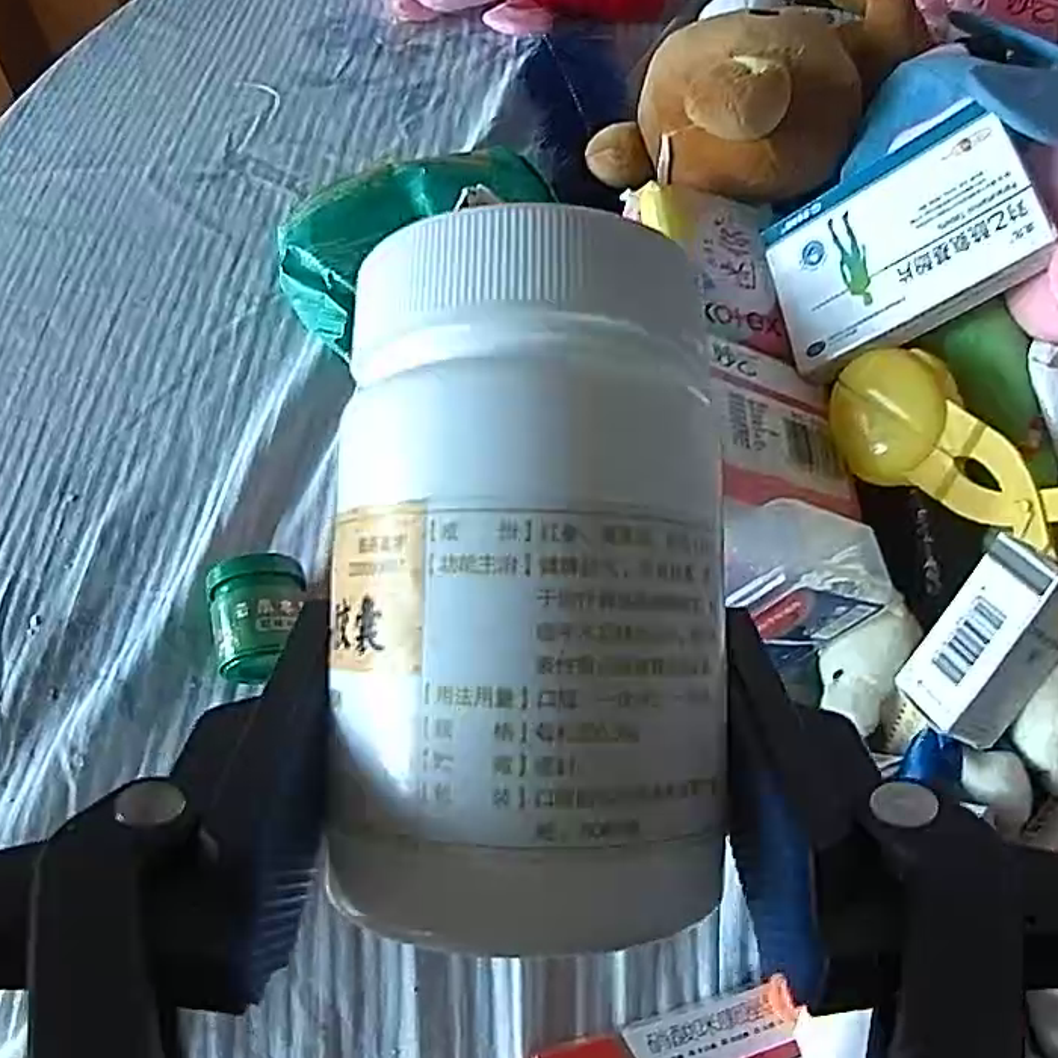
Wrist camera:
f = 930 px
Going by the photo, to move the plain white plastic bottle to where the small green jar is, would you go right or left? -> Left.
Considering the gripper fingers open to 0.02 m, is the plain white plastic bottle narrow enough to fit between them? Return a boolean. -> False
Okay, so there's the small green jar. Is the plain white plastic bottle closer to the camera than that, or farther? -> Closer.
